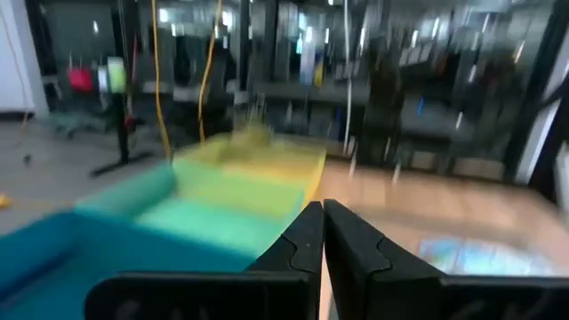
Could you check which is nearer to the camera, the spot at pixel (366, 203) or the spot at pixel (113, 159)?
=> the spot at pixel (366, 203)
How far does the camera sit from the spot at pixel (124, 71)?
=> about 93.2 inches
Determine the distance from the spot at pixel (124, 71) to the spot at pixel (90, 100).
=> about 77.4 inches
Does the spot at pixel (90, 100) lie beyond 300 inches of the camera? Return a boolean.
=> false
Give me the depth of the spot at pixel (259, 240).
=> about 16.4 inches
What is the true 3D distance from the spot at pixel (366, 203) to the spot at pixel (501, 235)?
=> about 8.8 inches
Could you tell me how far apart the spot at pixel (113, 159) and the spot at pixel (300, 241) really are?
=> about 138.7 inches
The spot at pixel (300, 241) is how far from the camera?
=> about 2.8 inches
